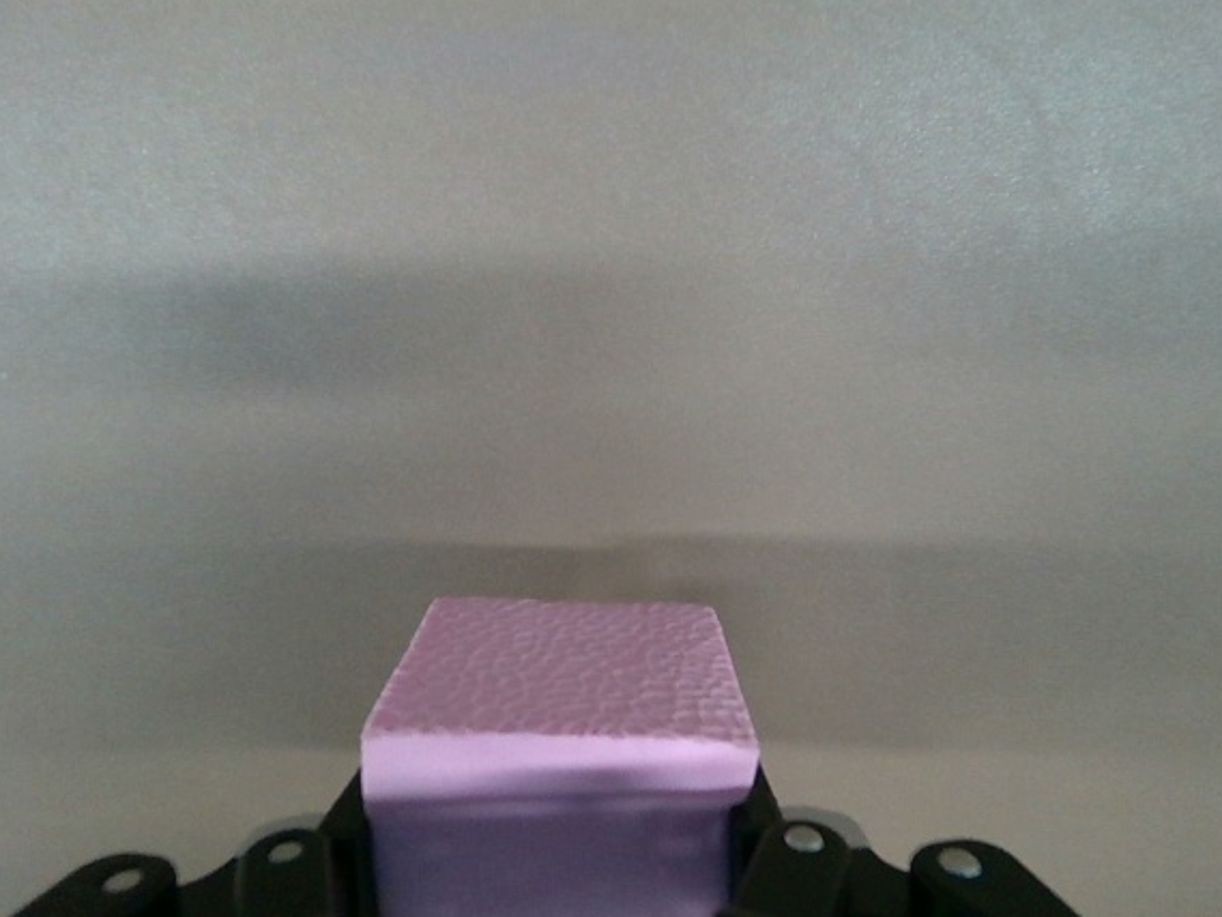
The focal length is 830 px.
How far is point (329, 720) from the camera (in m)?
0.25
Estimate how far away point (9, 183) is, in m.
0.22
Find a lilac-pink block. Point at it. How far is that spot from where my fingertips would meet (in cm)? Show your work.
Where the fingertips would meet: pixel (566, 757), depth ≈ 16.4 cm
Lilac-pink block: pixel (561, 752), depth ≈ 11.9 cm
Forward = object depth - fingertip depth = 11.9 - 16.4 = -4.5 cm
Right of the fingertips ≈ 0.2 cm
Down from the fingertips ≈ -1.7 cm
Distance = sqrt(forward^2 + right^2 + down^2) = sqrt((-4.5)^2 + 0.2^2 + (-1.7)^2) = 4.8 cm
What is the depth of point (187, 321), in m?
0.22
